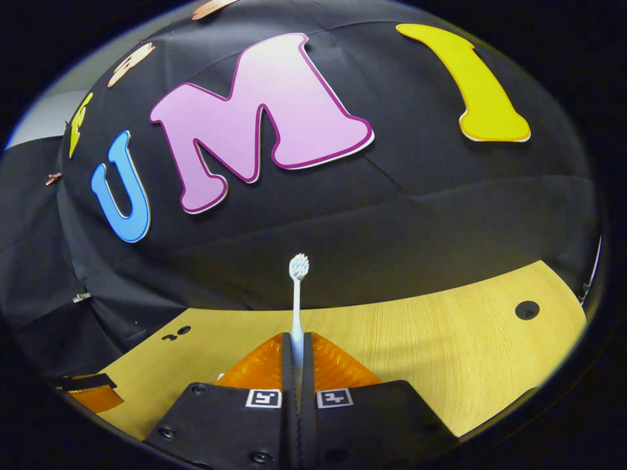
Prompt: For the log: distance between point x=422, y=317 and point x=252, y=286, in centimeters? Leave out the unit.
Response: 36.2

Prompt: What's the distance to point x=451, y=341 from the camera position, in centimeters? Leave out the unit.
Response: 22.3

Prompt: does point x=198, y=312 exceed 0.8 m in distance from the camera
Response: No

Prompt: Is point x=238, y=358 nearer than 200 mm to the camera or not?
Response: No

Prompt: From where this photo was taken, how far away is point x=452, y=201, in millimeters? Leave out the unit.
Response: 262

